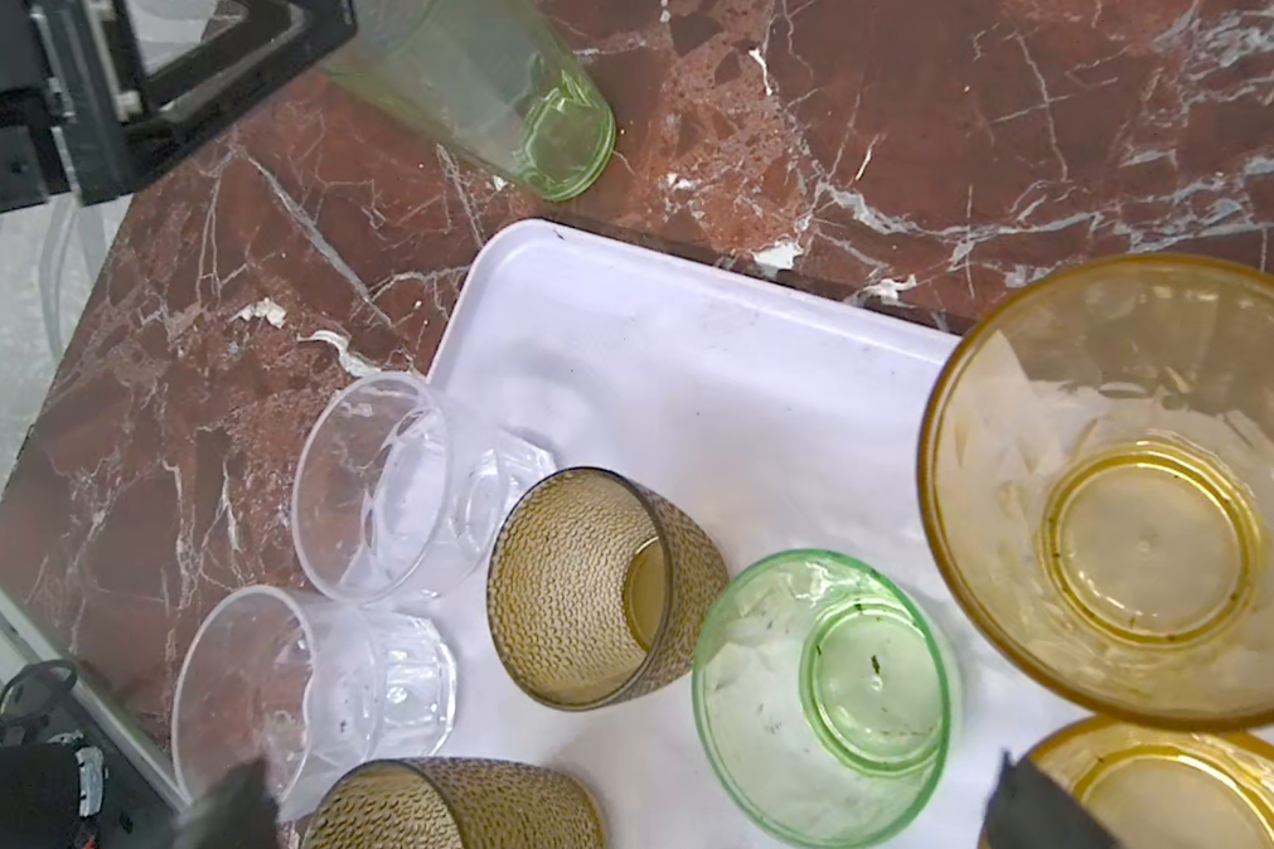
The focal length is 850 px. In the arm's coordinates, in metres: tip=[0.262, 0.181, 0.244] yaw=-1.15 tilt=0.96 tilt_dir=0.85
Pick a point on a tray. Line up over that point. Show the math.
Tray: at (687, 369)
Where the gripper would land: (931, 737)
Gap right in the image ≈ -0.105 m
Gap up in the image ≈ 0.131 m
Image right, in the arm's axes = (cos(yaw), sin(yaw)) = (cos(-1.15), sin(-1.15)) = (0.408, -0.913)
Image up, in the arm's axes = (-sin(yaw), cos(yaw)) = (0.913, 0.408)
Move = gap right × image right + gap up × image up = -0.105 × (0.408, -0.913) + 0.131 × (0.913, 0.408) = (0.077, 0.149) m
Target = tip + move = (0.262, 0.181) + (0.077, 0.149) = (0.339, 0.330) m
Length of the move = √(0.077² + 0.149²) = 0.168 m
Lined up before moving (within 0.02 m)? 0.168 ≥ 0.02, so no
